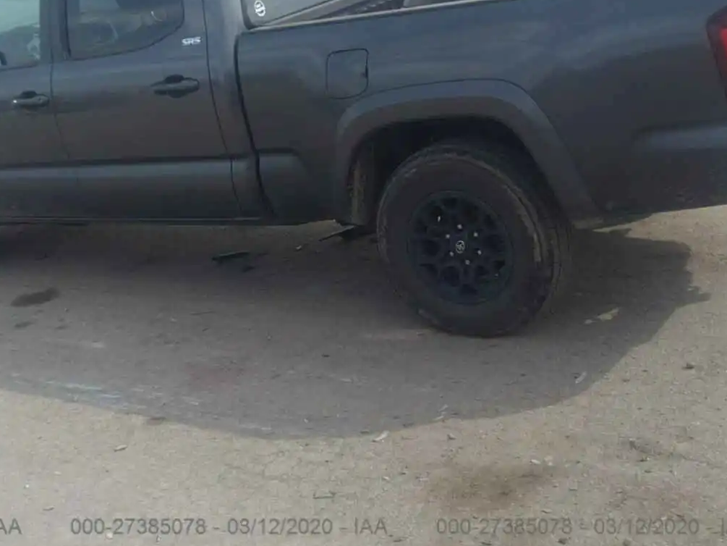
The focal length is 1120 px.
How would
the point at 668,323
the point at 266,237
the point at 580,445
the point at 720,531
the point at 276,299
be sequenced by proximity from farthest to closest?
the point at 266,237
the point at 276,299
the point at 668,323
the point at 580,445
the point at 720,531

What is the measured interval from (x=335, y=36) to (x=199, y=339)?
172cm

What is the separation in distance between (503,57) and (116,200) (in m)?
2.43

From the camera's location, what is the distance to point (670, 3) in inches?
166

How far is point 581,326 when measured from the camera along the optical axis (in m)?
5.16

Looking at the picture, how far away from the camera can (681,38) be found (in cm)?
422

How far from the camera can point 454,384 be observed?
4799 mm

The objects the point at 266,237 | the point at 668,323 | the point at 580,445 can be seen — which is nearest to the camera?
the point at 580,445

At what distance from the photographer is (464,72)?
15.4 ft

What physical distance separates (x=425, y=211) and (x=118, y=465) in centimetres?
172

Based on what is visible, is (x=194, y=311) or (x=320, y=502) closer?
(x=320, y=502)

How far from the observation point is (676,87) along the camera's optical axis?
430cm

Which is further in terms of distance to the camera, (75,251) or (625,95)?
(75,251)

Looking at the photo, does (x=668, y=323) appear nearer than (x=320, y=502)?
No

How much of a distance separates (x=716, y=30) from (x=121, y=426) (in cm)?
293

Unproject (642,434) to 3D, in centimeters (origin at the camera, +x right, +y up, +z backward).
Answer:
(105, -61, -418)

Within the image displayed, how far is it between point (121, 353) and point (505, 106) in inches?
92.7

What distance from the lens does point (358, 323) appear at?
18.4ft

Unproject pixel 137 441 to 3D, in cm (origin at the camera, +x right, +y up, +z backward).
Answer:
(-94, -70, -473)

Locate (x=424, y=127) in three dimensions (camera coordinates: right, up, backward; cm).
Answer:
(28, 66, -508)

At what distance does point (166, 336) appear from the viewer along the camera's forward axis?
5.82 meters

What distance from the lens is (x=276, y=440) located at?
4559 millimetres

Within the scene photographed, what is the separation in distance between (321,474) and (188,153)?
6.88 ft
